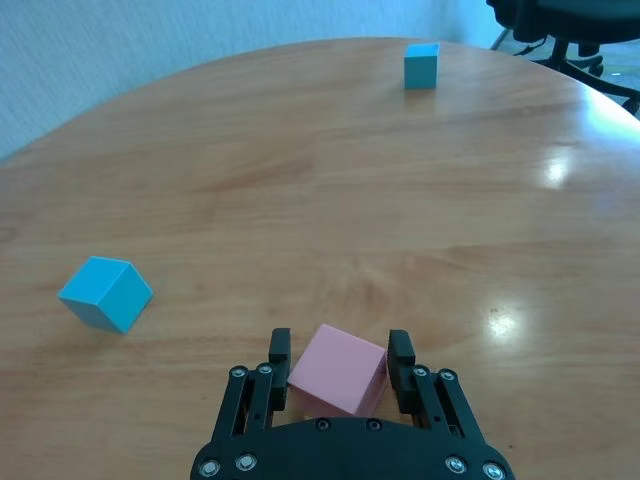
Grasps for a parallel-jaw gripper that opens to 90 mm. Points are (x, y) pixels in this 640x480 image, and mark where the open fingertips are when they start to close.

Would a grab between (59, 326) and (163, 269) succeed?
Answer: Yes

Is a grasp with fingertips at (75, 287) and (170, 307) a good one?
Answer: Yes

